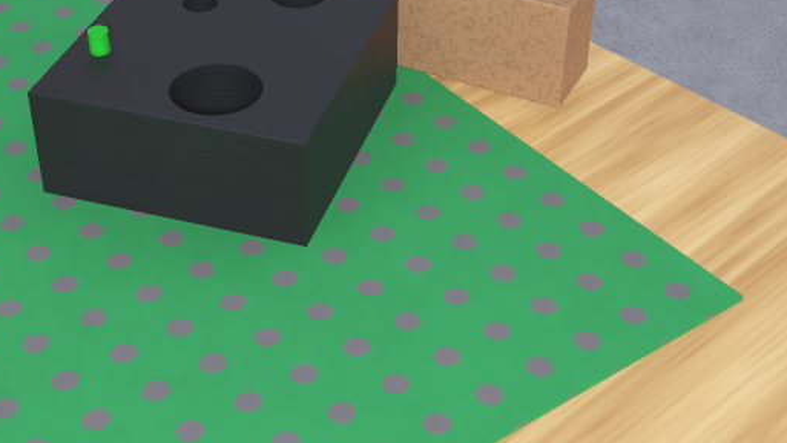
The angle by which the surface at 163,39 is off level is 0 deg.
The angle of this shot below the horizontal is 39 deg.
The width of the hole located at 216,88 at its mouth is 0.032 metres.
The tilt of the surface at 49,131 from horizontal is 90 deg.
